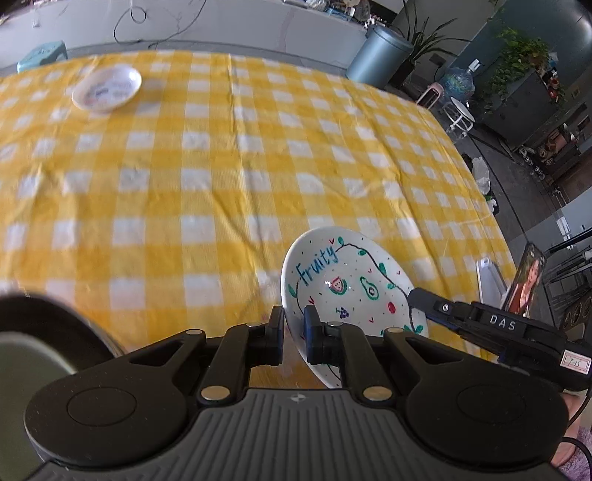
**Now determine: pixel x=268, y=359 or pixel x=114, y=70, which is farther from the camera?
A) pixel x=114, y=70 B) pixel x=268, y=359**
A

**If I'm looking through this camera, how far away is pixel x=455, y=313?
A) 12.8 cm B) 18.6 cm**
B

**Of the two, pixel x=320, y=302 and pixel x=393, y=420, which is closest to the camera?
A) pixel x=320, y=302 B) pixel x=393, y=420**
B

**At what distance from the camera does pixel x=95, y=140 appear?
A) 21.9 cm B) 10.6 cm**
A

**Where along the depth axis is pixel x=448, y=146, counting from the camera?
A) 52.8 cm B) 125.3 cm C) 193.0 cm D) 81.3 cm**
A

**Tell me the distance between pixel x=320, y=302 and pixel x=393, y=420.
A) 6.9 cm B) 2.0 cm C) 3.7 cm D) 12.9 cm**
D

